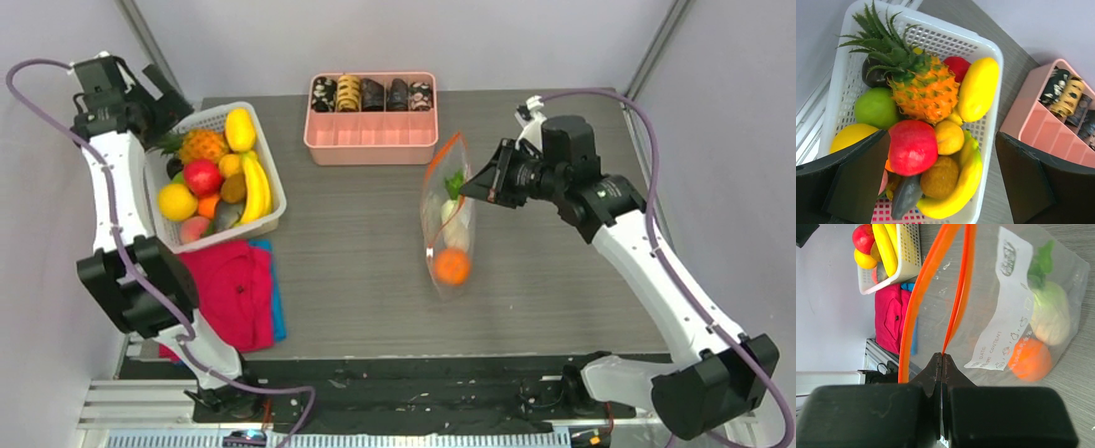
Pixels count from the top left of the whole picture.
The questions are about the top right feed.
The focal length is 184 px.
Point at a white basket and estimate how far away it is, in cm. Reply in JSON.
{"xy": [936, 30], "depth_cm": 30.1}
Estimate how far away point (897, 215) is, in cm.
28.5
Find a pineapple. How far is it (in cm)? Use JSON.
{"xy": [920, 89], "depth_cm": 24.8}
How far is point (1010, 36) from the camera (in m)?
0.473
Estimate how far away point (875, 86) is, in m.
0.305
